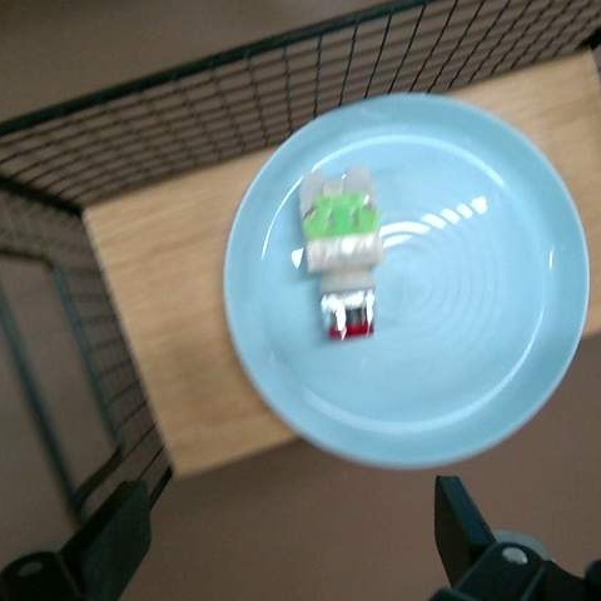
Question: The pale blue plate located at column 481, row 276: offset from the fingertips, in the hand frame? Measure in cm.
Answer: 9.4 cm right, then 7.0 cm up, then 10.3 cm forward

